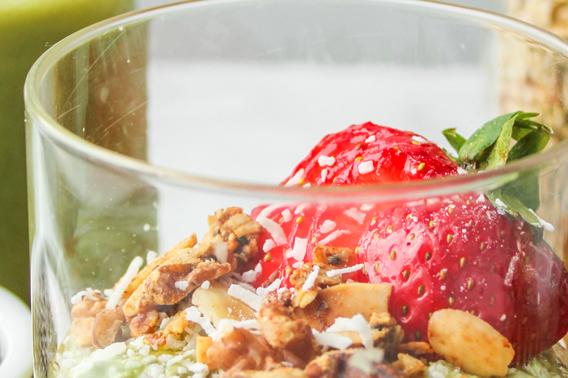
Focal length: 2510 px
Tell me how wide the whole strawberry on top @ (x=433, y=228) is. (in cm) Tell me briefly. To fit around the whole strawberry on top @ (x=433, y=228), the fingers should spread 3.1cm.
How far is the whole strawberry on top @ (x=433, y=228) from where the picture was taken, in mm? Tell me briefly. From the viewpoint of this photo, the whole strawberry on top @ (x=433, y=228) is 325mm away.
